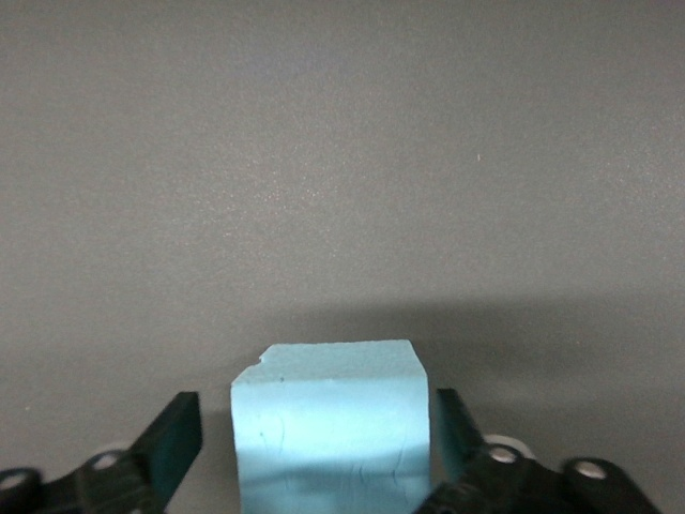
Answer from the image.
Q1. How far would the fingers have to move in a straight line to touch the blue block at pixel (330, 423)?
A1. About 5.2 centimeters.

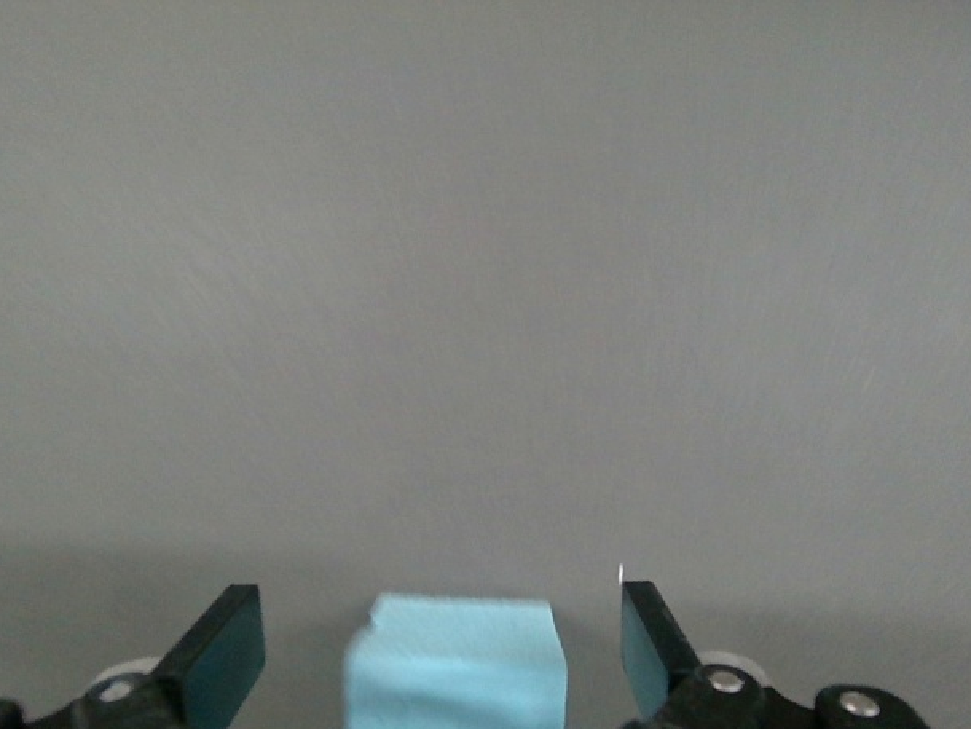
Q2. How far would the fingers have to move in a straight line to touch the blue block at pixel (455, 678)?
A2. About 3.3 centimeters.

